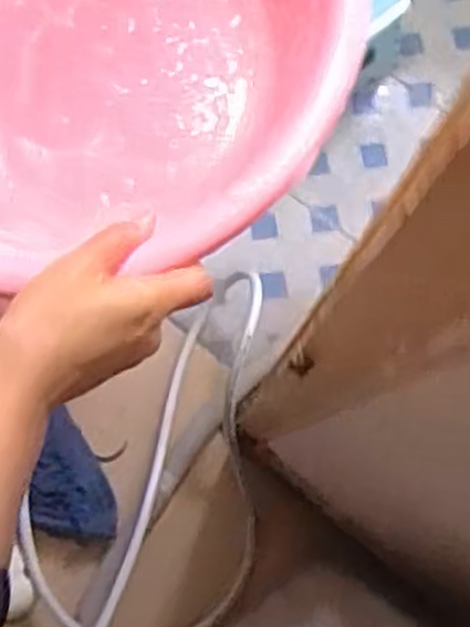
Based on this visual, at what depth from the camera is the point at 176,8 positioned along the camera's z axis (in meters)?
0.65

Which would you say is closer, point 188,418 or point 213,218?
point 213,218

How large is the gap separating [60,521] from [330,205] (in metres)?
0.63

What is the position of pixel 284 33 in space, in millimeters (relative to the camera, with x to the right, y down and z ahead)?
(36, -203, 612)

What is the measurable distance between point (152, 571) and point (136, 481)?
5.21 inches

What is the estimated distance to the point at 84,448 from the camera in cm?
131.2

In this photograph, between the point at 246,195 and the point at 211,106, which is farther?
the point at 211,106

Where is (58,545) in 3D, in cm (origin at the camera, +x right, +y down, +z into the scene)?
(-25.5, 32.7, 128.2)

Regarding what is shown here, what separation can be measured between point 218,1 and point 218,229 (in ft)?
0.81

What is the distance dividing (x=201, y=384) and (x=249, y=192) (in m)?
0.90

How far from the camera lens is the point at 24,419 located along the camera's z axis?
0.44m

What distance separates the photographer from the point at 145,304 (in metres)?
0.46

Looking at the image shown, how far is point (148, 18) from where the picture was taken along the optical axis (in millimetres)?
654

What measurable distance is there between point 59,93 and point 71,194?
0.08 m

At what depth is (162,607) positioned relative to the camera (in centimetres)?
130.9

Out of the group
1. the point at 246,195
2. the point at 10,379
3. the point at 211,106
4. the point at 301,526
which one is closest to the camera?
the point at 10,379

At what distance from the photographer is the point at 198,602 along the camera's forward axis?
1.30m

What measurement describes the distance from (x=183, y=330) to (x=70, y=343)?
93.2cm

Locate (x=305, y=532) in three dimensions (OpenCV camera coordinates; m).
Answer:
(0.096, 0.301, 1.274)

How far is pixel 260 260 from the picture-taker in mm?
1394

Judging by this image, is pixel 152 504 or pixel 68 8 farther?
pixel 152 504

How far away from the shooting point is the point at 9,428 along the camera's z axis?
0.44 meters

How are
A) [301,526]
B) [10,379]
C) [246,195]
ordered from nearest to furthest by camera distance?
[10,379], [246,195], [301,526]
